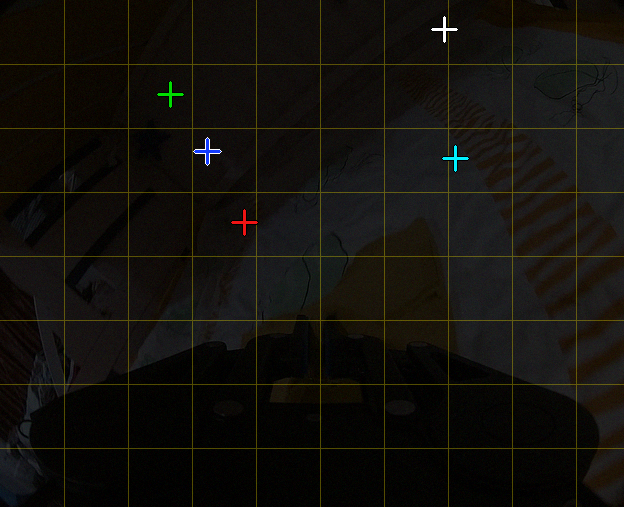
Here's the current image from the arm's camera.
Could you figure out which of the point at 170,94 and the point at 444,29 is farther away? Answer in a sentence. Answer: As for the point at 170,94 and the point at 444,29, the farther away is the point at 170,94.
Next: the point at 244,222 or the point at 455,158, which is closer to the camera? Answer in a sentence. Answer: Comparing how far the point at 244,222 and the point at 455,158 are from the camera, the nearer is the point at 455,158.
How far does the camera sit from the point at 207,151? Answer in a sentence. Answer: The photo places the point at 207,151 at a depth of 50.5 inches.
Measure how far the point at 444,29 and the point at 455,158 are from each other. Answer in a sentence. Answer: A string stretched from the point at 444,29 to the point at 455,158 would measure 30.4 inches.
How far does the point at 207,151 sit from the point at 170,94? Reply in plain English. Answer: Straight-line distance, the point at 170,94 to the point at 207,151: 14.0 inches.
